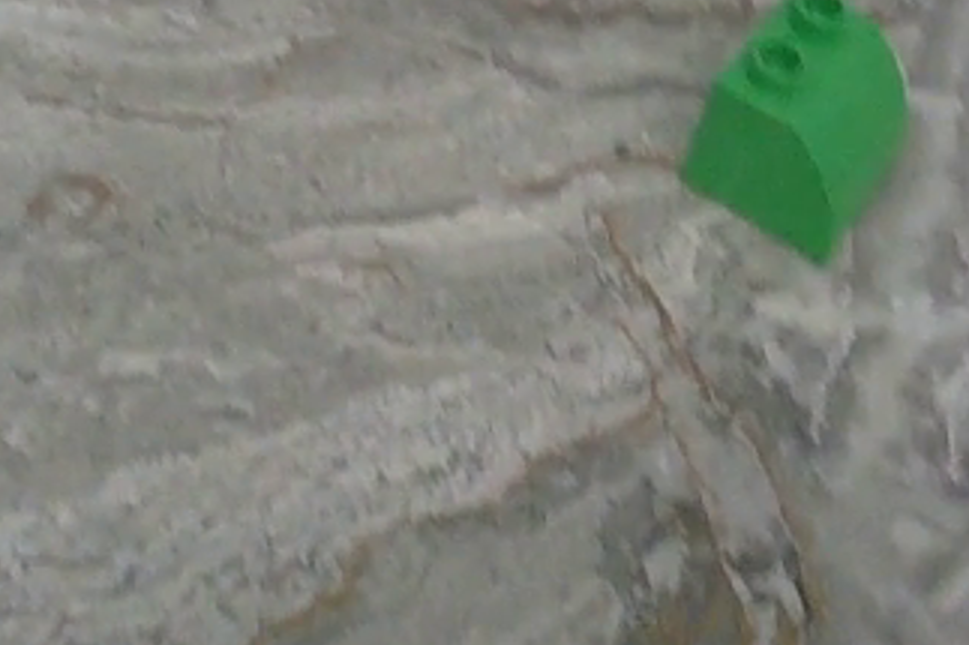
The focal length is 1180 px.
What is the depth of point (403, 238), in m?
0.210
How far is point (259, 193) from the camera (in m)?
0.213
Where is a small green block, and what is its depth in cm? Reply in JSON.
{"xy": [805, 124], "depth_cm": 19.5}
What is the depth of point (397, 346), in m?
0.198
